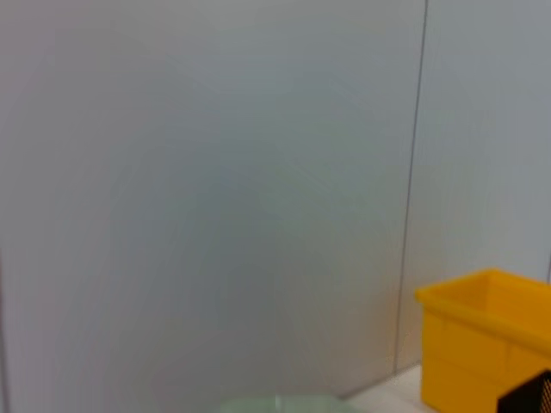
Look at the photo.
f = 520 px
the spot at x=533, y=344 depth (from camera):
43 centimeters
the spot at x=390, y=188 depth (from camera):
53 centimeters
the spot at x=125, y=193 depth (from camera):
34 centimeters
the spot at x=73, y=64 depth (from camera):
30 centimeters
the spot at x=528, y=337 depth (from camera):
43 centimeters
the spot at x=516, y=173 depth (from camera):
71 centimeters
